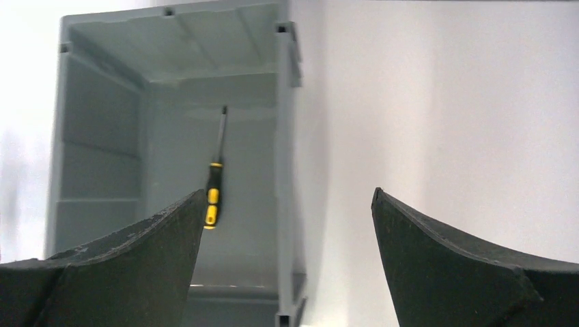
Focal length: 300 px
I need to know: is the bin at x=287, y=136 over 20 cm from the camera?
yes

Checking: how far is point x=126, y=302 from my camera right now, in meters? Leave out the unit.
0.077

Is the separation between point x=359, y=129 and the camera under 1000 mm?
yes

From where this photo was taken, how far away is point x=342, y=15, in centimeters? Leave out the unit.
50.0

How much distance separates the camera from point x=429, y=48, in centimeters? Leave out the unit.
47.7

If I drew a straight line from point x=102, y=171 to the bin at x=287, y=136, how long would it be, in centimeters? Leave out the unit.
28.0

